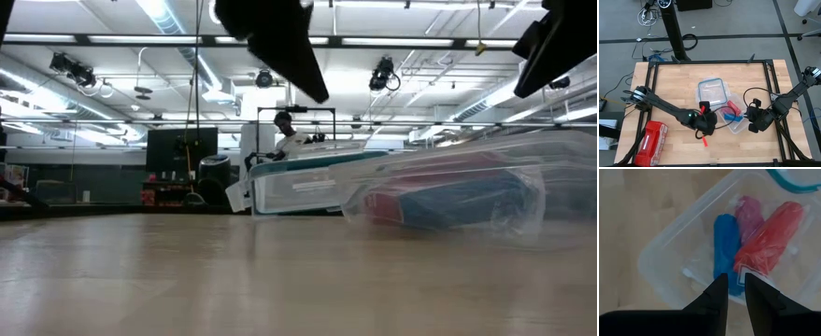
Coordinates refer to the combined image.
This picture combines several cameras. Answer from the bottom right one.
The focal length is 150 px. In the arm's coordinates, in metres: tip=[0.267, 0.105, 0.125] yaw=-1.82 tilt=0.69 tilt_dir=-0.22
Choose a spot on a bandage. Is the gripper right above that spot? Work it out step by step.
Bandage: at (725, 248)
Spot straight below the gripper: (730, 292)
Error right in the picture: about -0.008 m
Error up in the picture: about 0.048 m
Picture right, in the arm's axes = (cos(yaw), sin(yaw)) = (cos(-1.82), sin(-1.82)) = (-0.247, -0.969)
Picture up, in the arm's axes = (-sin(yaw), cos(yaw)) = (0.969, -0.247)
Move = error right * picture right + error up * picture up = -0.008 * (-0.247, -0.969) + 0.048 * (0.969, -0.247) = (0.048, -0.004) m
New position = tip + move = (0.267, 0.105) + (0.048, -0.004) = (0.315, 0.101) m
Length of the move = sqrt(0.048^2 + (-0.004)^2) = 0.048 m
Lined up (within 0.02 m)? 0.048 >= 0.02, so no
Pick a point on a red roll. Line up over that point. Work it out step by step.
Red roll: at (771, 238)
Spot straight below the gripper: (730, 292)
Error right in the picture: about 0.044 m
Error up in the picture: about 0.053 m
Picture right, in the arm's axes = (cos(yaw), sin(yaw)) = (cos(-1.82), sin(-1.82)) = (-0.247, -0.969)
Picture up, in the arm's axes = (-sin(yaw), cos(yaw)) = (0.969, -0.247)
Move = error right * picture right + error up * picture up = 0.044 * (-0.247, -0.969) + 0.053 * (0.969, -0.247) = (0.040, -0.056) m
New position = tip + move = (0.267, 0.105) + (0.040, -0.056) = (0.307, 0.049) m
Length of the move = sqrt(0.040^2 + (-0.056)^2) = 0.069 m
Lined up before the move (within 0.02 m)? 0.069 >= 0.02, so no
